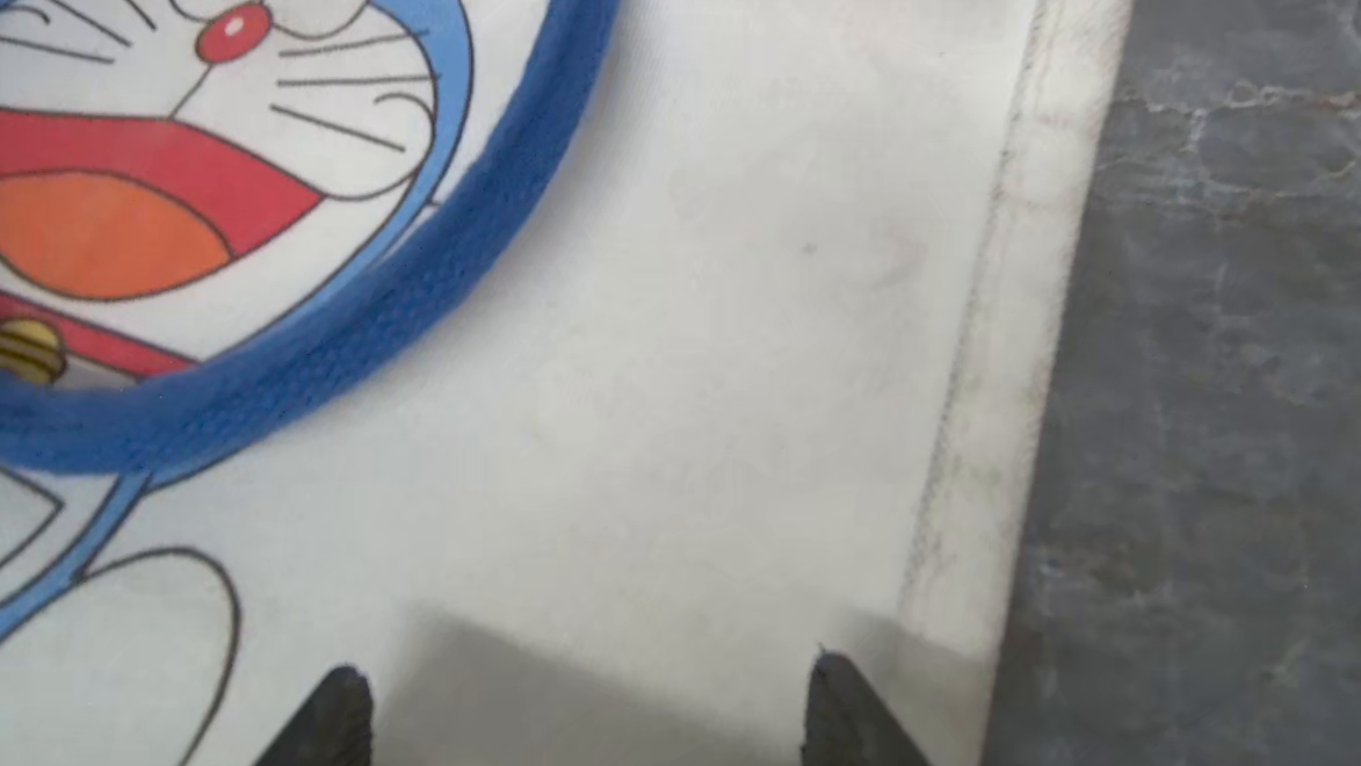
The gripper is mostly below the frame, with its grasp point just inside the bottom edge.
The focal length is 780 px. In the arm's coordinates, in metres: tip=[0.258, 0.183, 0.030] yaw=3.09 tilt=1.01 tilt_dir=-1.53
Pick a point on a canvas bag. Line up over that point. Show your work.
Canvas bag: pixel (584, 528)
Where the gripper would land: (594, 724)
Offset right in the image: about -0.001 m
Offset up in the image: about 0.024 m
Image right, in the arm's axes = (cos(yaw), sin(yaw)) = (cos(3.09), sin(3.09)) = (-0.999, 0.052)
Image up, in the arm's axes = (-sin(yaw), cos(yaw)) = (-0.052, -0.999)
Move = offset right * image right + offset up * image up = -0.001 * (-0.999, 0.052) + 0.024 * (-0.052, -0.999) = (0.000, -0.024) m
Goal = tip + move = (0.258, 0.183) + (0.000, -0.024) = (0.258, 0.159) m
Distance to move = sqrt(0.000^2 + (-0.024)^2) = 0.024 m
Lined up before moving (within 0.02 m)? 0.024 >= 0.02, so no
